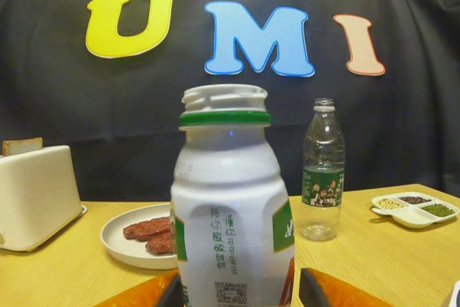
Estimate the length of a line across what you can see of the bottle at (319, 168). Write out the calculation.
Physical size ≈ 5.6 cm
Edge pixels: (303, 168), (343, 170)
Size in pixels = √((343 − 303)² + (170 − 168)²) = 40 px
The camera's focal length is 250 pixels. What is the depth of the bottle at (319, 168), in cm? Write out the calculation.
Distance from the camera = focal length × physical size ÷ size in pixels = 250 × 5.6 ÷ 40 = 35.0 cm
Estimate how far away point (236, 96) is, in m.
0.09
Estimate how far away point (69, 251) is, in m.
0.28
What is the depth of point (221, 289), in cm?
9.5
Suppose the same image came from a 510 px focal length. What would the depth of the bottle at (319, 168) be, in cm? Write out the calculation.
Distance from the camera = focal length × physical size ÷ size in pixels = 510 × 5.6 ÷ 40 = 71.4 cm
